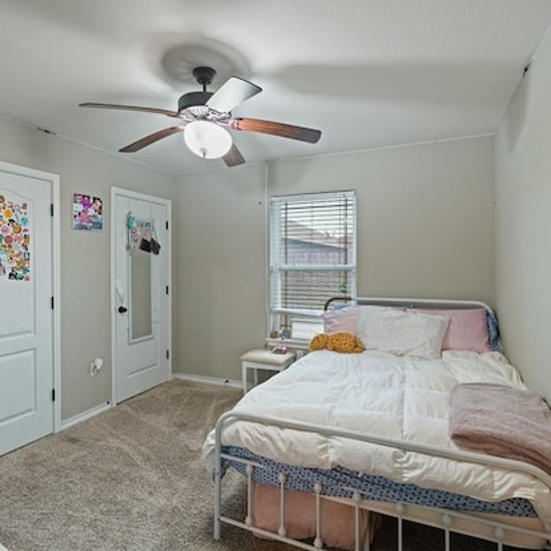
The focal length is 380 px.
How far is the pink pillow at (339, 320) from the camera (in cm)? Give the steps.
Edge pixels: (323, 320), (358, 320)
True size ~ 31.0 cm
Size in the image = 358 - 323 = 35 px
Distance = focal length * true size / size in the image = 380 * 31.0 / 35 = 336.6 cm
